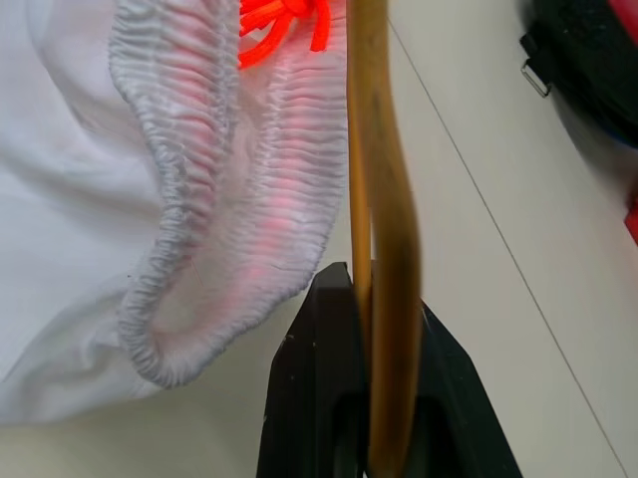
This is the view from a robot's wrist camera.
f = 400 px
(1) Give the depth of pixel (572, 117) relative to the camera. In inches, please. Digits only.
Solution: 15.1
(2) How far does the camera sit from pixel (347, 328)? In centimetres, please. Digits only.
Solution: 6.6
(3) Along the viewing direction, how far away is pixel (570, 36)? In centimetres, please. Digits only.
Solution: 31.0
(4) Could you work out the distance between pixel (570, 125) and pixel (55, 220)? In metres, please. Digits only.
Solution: 0.432
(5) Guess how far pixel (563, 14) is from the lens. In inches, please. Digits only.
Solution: 12.3
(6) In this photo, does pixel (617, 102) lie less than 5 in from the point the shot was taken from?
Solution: no
